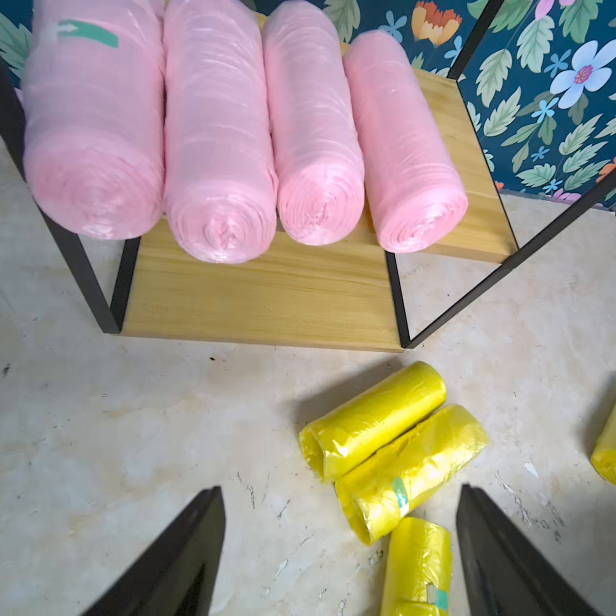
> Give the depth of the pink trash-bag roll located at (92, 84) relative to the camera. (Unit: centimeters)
12.9 cm
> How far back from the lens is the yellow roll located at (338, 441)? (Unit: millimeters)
278 mm
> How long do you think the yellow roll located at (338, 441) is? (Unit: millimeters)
147 mm
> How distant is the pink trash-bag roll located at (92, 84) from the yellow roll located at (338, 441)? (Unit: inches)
9.8 in
